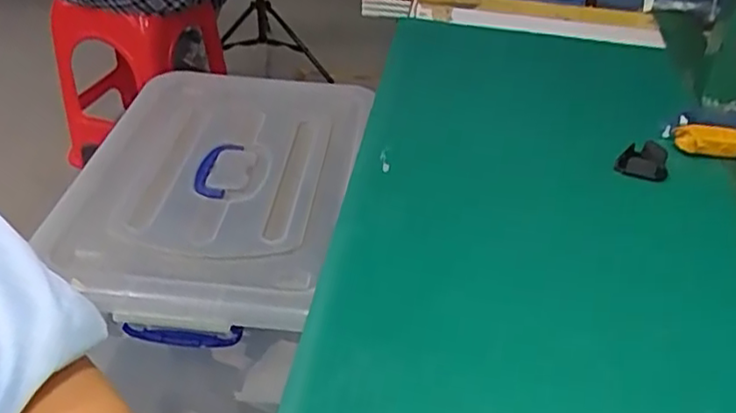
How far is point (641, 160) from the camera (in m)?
0.520
